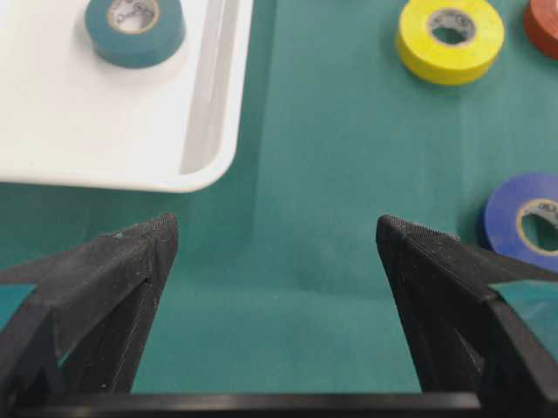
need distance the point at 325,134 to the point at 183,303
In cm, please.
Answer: 14.9 cm
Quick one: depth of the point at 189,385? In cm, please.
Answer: 32.2 cm
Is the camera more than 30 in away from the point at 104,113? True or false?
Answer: false
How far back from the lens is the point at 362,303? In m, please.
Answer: 0.339 m
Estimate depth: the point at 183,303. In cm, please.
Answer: 34.0 cm
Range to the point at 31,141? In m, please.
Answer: 0.382 m
